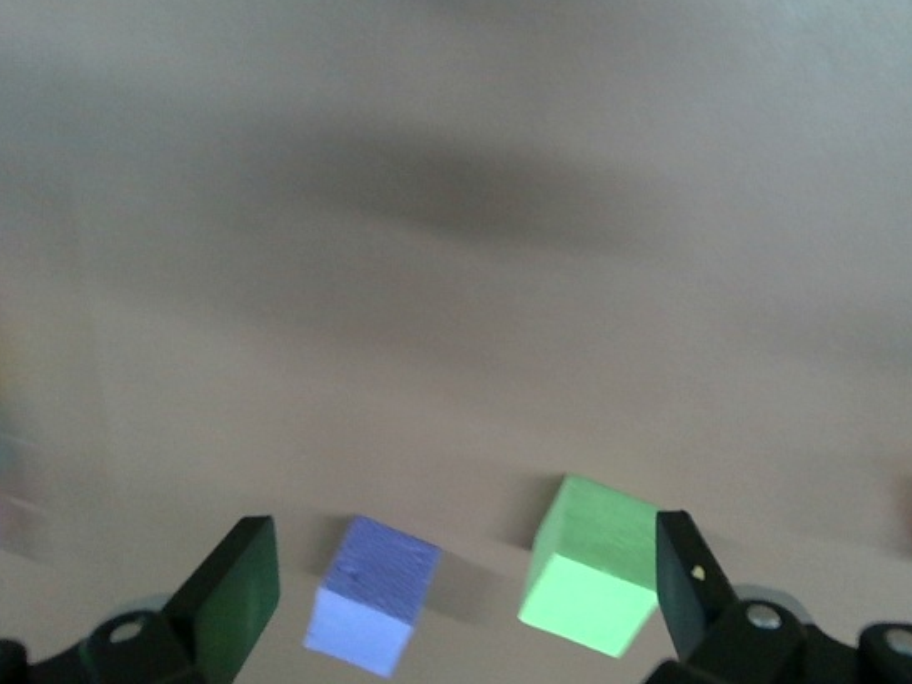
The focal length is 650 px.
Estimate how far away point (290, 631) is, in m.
0.502
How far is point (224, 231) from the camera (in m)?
0.343
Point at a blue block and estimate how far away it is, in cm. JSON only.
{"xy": [370, 593], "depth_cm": 38.2}
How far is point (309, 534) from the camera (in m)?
0.443
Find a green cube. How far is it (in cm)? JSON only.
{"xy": [591, 584], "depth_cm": 32.9}
